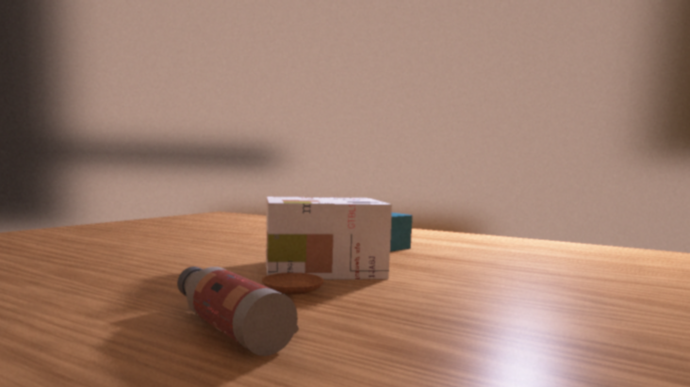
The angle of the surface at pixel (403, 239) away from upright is 0 deg.
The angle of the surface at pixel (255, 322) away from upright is 0 deg.
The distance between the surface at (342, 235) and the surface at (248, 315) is 25.5cm.
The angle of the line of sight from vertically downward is 87 deg.
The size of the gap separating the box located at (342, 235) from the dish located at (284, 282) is 0.4cm.
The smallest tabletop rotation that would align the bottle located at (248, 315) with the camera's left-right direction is 49 deg.
